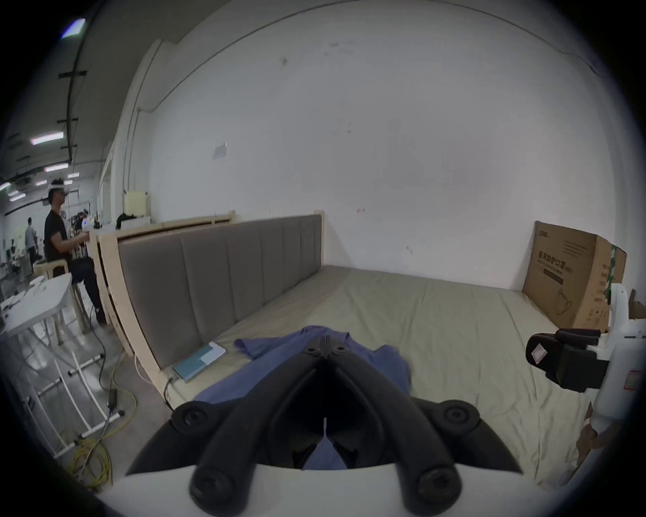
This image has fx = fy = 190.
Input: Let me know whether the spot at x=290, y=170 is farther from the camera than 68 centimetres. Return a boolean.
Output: true
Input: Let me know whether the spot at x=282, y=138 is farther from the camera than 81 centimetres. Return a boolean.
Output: true
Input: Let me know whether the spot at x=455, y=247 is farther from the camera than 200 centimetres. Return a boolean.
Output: false
